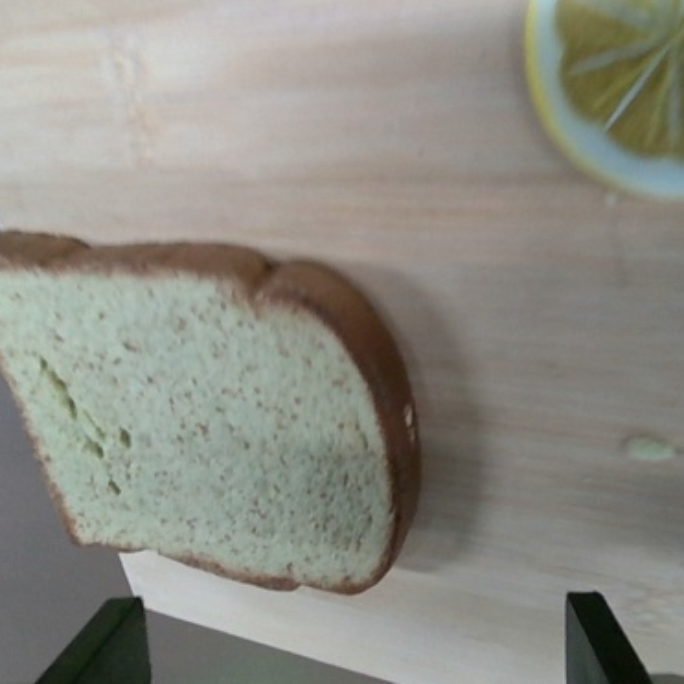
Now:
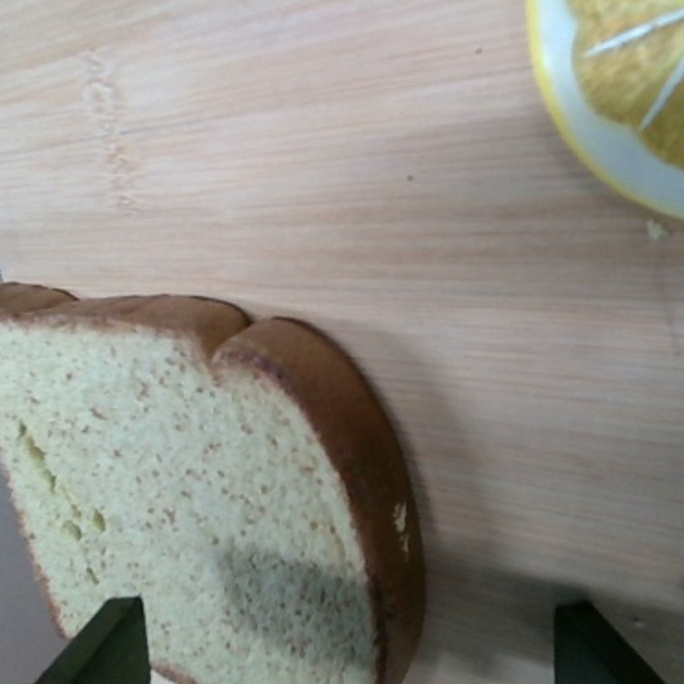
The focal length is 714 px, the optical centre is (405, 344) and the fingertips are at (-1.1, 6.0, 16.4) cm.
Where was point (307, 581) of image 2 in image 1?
[333, 470]
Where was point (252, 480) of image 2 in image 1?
[287, 394]
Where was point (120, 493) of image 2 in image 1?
[151, 413]
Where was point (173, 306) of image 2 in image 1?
[205, 252]
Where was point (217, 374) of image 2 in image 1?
[259, 309]
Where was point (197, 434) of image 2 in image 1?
[235, 360]
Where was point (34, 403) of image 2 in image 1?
[58, 341]
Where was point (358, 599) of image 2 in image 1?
[378, 479]
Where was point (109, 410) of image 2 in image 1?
[144, 344]
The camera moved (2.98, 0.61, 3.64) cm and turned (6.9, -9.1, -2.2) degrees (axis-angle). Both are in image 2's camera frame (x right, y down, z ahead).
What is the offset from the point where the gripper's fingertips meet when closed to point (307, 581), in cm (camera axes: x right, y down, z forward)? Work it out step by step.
In image 1: (333, 470)
Lens distortion: small
With the camera's turn undone = (333, 470) rotated by (-6.9, 9.1, 2.2) degrees = (440, 560)
Shift in x = 440 - 307 = 133 px
Pixels from centre = 440 - 405 = 35 px
Depth = (focal length × move right - pixels from centre × move ahead) / shift = (714 × 2.98 - 35 × 3.64) / 133 = (2127.72 - 127.4) / 133 = 2000.32 / 133 = 15.0 cm
Right of the camera = (x - centre x) × depth / focal length = (307 - 405) × 15.0 / 714 = -2.1 cm
Down from the camera = (y - centre y) × depth / focal length = (581 - 344) × 15.0 / 714 = 5.0 cm
From the fingertips = (right, down, depth) - fingertips = (-2.1, 5.0, 15.0) - (-1.1, 6.0, 16.4) = (-1.0, -1.0, -1.4) cm
Would closing now pinch that exact spot? maybe
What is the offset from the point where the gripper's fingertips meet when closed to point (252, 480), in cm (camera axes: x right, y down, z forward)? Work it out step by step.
In image 1: (287, 394)
Lens distortion: small
With the camera's turn undone = (287, 394) rotated by (-6.9, 9.1, 2.2) degrees = (397, 478)
Shift in x = 397 - 252 = 145 px
Pixels from centre = 397 - 405 = -8 px
Depth = (focal length × move right - pixels from centre × move ahead) / shift = (714 × 2.98 - (-8) × 3.64) / 145 = (2127.72 - (-29.12)) / 145 = 2156.84 / 145 = 14.9 cm
Right of the camera = (x - centre x) × depth / focal length = (252 - 405) × 14.9 / 714 = -3.2 cm
Down from the camera = (y - centre y) × depth / focal length = (480 - 344) × 14.9 / 714 = 2.8 cm
From the fingertips = (right, down, depth) - fingertips = (-3.2, 2.8, 14.9) - (-1.1, 6.0, 16.4) = (-2.1, -3.2, -1.5) cm
Would closing now pinch that exact spot? no
